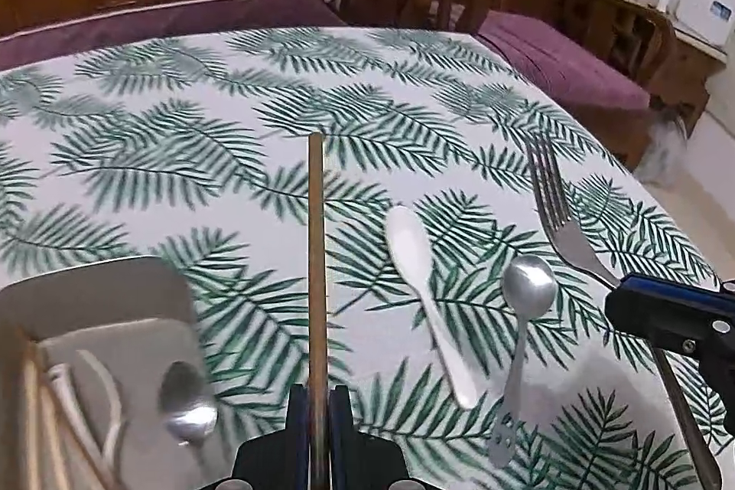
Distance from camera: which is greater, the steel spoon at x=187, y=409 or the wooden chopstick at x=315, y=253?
Comparing the steel spoon at x=187, y=409 with the wooden chopstick at x=315, y=253, the object at greater depth is the steel spoon.
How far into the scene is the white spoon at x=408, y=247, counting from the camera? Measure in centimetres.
The distance from the camera to the white spoon at x=408, y=247 is 32.5cm.
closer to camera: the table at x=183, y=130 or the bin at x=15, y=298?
Looking at the table at x=183, y=130 and the bin at x=15, y=298, the camera sits closer to the bin.
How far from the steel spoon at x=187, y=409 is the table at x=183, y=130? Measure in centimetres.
Going straight from the table at x=183, y=130 to the steel spoon at x=187, y=409 covers 29.1cm.
